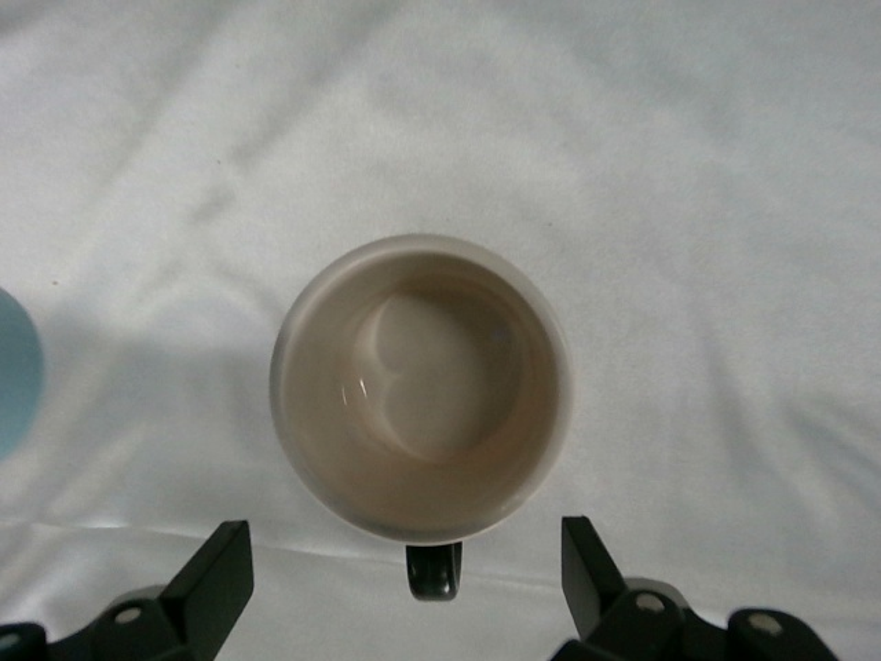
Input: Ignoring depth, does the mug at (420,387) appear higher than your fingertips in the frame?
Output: Yes.
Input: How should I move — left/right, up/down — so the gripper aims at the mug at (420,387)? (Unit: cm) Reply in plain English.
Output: Centering the claw on the mug at (420,387) means moving it 0.1 cm right and 2.3 cm up.
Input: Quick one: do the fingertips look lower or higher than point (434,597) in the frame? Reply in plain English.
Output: The fingertips are higher in the frame.
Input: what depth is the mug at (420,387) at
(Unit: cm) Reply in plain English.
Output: The mug at (420,387) lies at roughly 25.2 cm from the camera.
